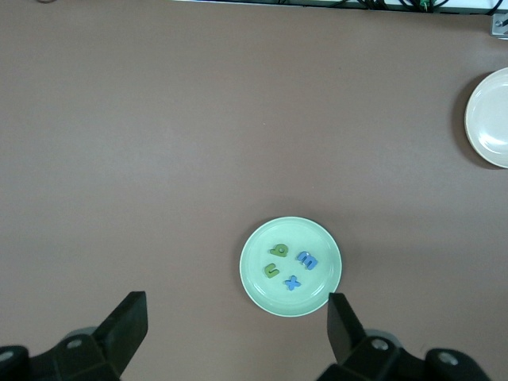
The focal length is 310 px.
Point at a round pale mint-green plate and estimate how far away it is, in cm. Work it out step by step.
Pixel: (298, 233)
Edges: (240, 266), (341, 266)
Apparent span = 341 - 240 = 101 px
Physical span ≈ 20.0 cm
Depth = focal length × physical span / apparent span = 310 × 20.0 / 101 = 61.4 cm
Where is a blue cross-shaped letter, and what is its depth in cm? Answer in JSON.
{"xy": [291, 283], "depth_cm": 62.1}
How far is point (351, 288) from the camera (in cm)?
63.4
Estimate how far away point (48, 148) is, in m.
0.616
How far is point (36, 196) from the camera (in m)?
0.619
